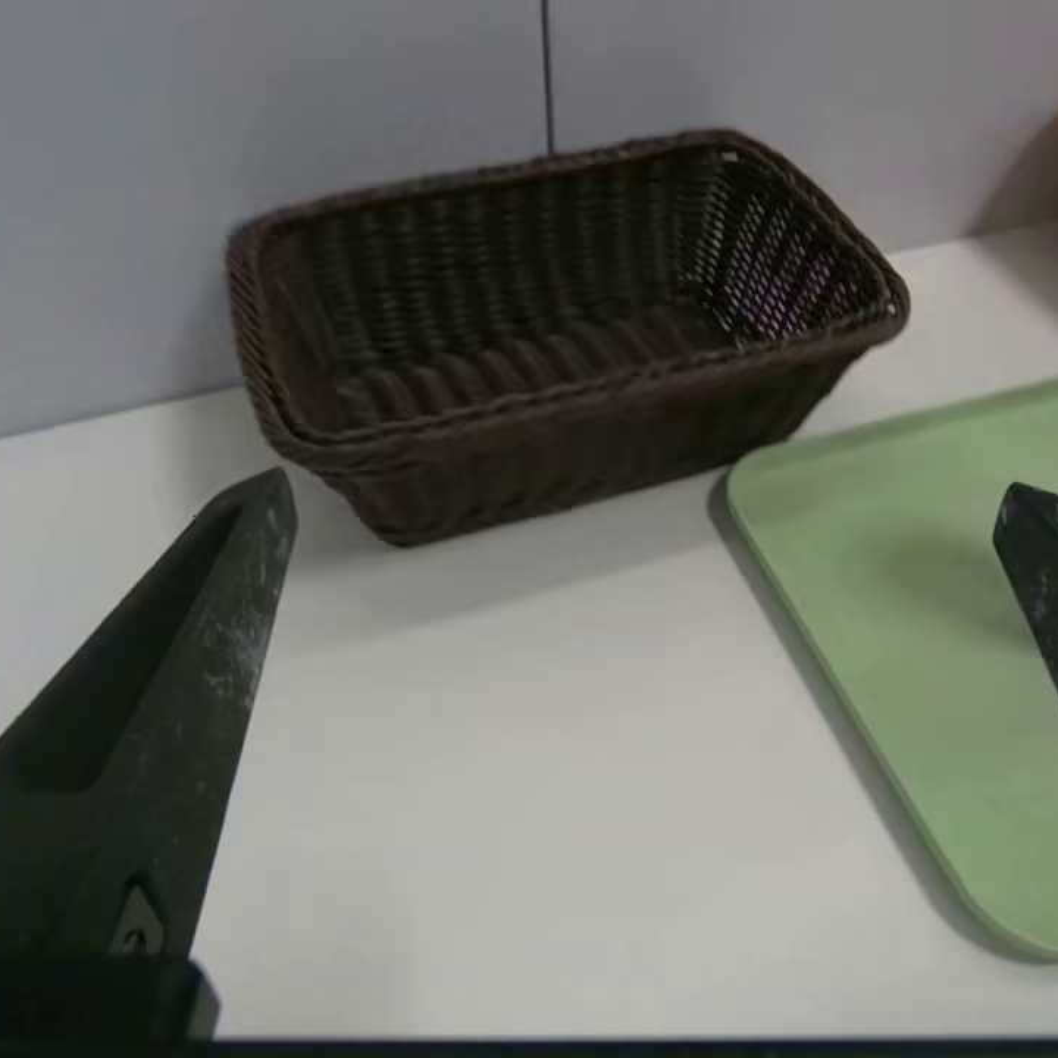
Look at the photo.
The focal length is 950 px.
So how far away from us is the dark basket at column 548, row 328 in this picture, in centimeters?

56.6 centimeters.

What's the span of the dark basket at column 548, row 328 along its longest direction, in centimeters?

29.9 centimeters.

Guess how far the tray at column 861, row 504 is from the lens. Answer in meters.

0.477 meters.

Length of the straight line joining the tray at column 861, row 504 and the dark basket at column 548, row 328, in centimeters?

21.2 centimeters.

